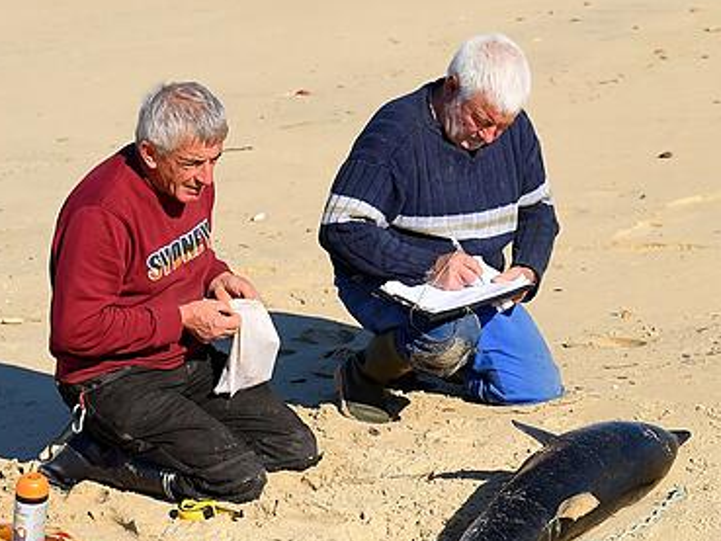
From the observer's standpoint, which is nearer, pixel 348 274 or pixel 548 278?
pixel 348 274

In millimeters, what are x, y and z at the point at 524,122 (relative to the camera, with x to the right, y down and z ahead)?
(590, -534, 6820)

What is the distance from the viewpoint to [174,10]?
14.1m

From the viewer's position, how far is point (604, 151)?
10.0 m

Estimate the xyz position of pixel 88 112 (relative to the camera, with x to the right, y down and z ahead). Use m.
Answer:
(-1.64, -0.96, 11.53)

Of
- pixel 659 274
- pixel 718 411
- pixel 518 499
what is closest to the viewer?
pixel 518 499

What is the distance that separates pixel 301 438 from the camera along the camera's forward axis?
634 cm

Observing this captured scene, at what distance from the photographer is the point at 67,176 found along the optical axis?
10197 mm

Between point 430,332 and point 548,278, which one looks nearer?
point 430,332

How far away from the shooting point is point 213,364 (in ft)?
21.2

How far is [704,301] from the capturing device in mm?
7737

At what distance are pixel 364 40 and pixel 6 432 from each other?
654 cm

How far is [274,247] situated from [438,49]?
405cm

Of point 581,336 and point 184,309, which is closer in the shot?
point 184,309

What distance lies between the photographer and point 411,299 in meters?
6.36

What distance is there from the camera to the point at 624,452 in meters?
5.71

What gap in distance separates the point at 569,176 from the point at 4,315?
306cm

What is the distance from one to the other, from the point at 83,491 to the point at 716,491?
203 cm

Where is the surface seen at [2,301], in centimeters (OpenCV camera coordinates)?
(-154, 13, 827)

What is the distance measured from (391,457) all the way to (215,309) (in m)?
0.79

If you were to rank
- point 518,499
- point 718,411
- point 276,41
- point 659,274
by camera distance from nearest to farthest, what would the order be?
point 518,499 → point 718,411 → point 659,274 → point 276,41

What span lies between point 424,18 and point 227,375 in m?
7.51

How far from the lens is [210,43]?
13.1m
